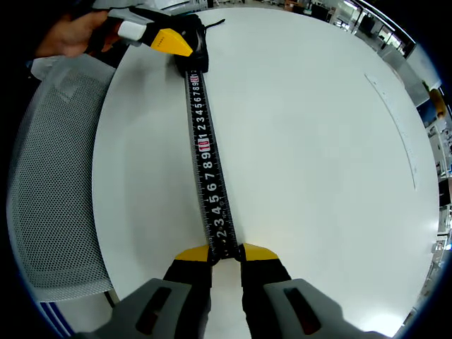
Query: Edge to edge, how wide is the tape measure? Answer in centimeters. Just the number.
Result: 2.3
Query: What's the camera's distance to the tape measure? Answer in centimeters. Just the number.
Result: 11.9
